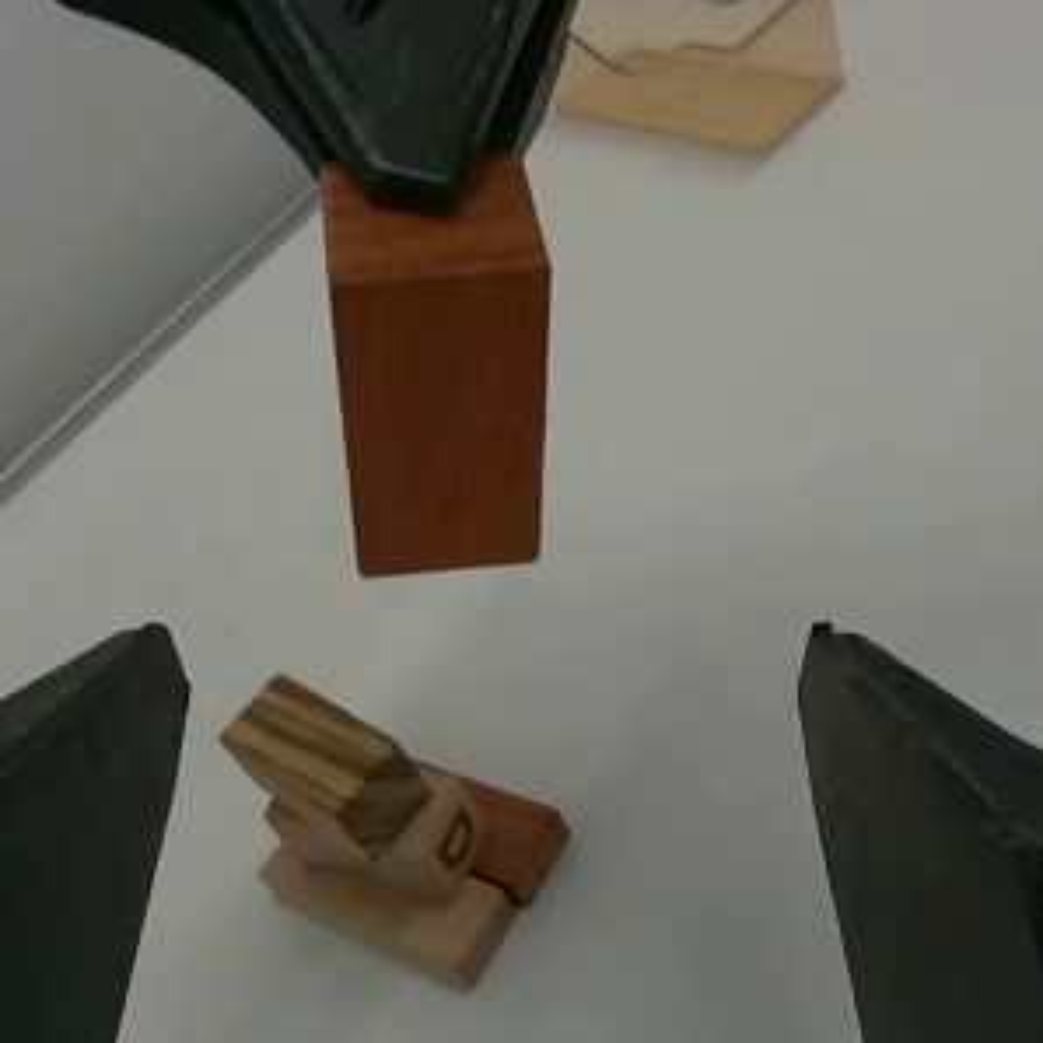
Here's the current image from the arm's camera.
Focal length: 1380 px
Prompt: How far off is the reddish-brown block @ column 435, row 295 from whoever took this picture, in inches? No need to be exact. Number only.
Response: 7

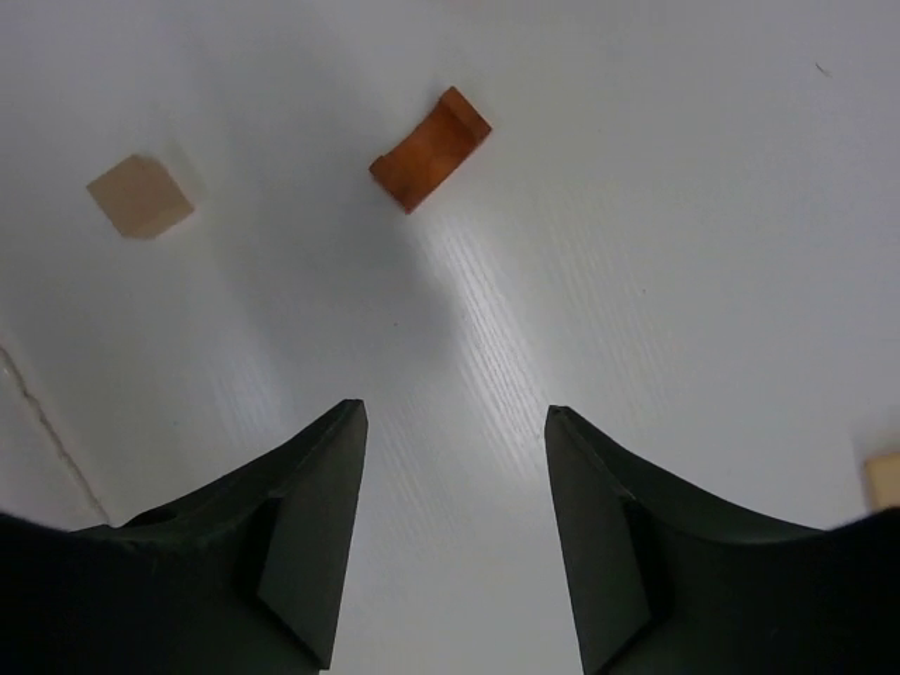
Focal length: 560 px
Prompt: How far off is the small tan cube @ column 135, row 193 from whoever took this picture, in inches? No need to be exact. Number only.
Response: 11

